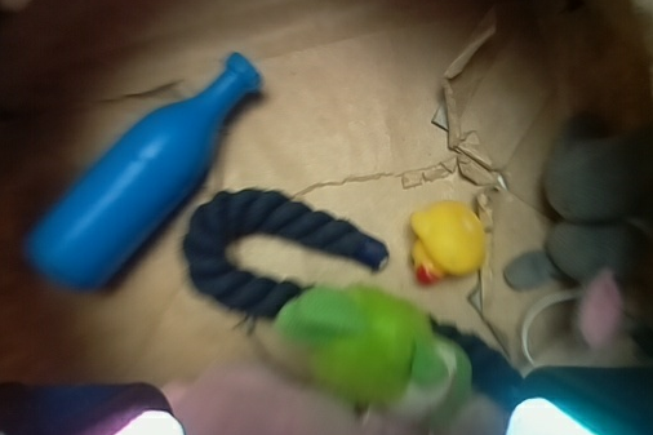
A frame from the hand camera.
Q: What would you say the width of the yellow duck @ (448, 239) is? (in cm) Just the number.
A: 3.0
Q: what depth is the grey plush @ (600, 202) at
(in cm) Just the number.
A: 15.3
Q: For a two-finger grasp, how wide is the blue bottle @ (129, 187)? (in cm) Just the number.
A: 3.4
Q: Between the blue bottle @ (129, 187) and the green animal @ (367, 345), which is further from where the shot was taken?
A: blue bottle
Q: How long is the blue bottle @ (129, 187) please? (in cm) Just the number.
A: 11.9
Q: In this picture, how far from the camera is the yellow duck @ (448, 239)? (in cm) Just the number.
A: 17.1
